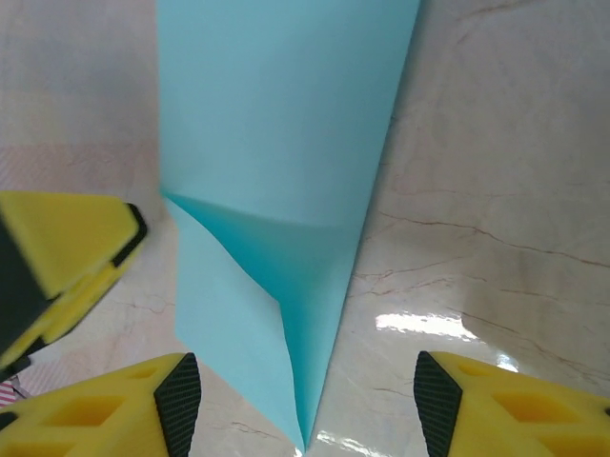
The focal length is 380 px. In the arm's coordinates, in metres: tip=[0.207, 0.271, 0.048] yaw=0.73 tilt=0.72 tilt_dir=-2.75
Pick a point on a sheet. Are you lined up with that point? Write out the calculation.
Sheet: at (276, 124)
Spot straight below the gripper: (378, 316)
Gap right in the picture ~ -0.039 m
Gap up in the picture ~ 0.061 m
Picture right, in the arm's axes = (cos(yaw), sin(yaw)) = (cos(0.73), sin(0.73)) = (0.745, 0.667)
Picture up, in the arm's axes = (-sin(yaw), cos(yaw)) = (-0.667, 0.745)
Move = gap right * picture right + gap up * picture up = -0.039 * (0.745, 0.667) + 0.061 * (-0.667, 0.745) = (-0.070, 0.019) m
Goal = tip + move = (0.207, 0.271) + (-0.070, 0.019) = (0.137, 0.290) m
Length of the move = sqrt((-0.070)**2 + 0.019**2) = 0.073 m
Lined up (within 0.02 m)? 0.073 >= 0.02, so no
